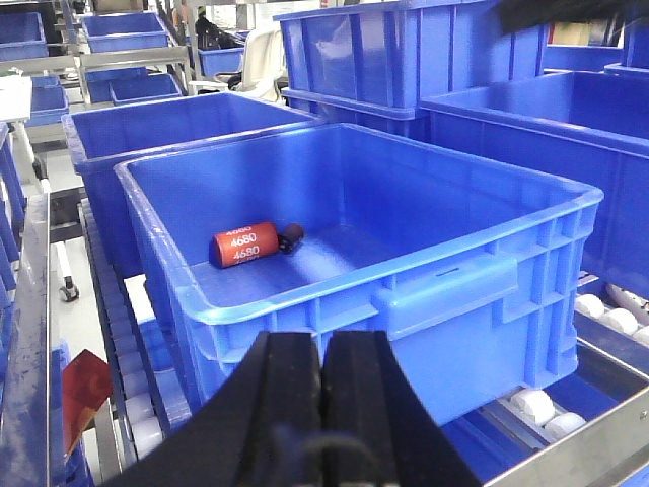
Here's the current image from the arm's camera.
The capacitor measures five centimetres across.
The camera is separated from the blue bin by thirty-three centimetres.
At full length, the capacitor measures close to thirteen centimetres.
The capacitor sits sixty-five centimetres from the camera.
